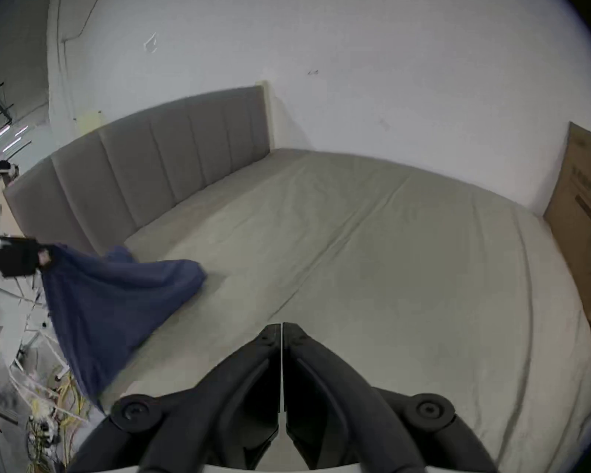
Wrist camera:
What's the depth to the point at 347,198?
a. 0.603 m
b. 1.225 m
a. 0.603 m
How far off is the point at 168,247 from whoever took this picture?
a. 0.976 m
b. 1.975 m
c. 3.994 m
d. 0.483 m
d. 0.483 m
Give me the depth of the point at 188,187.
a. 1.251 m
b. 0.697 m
b. 0.697 m
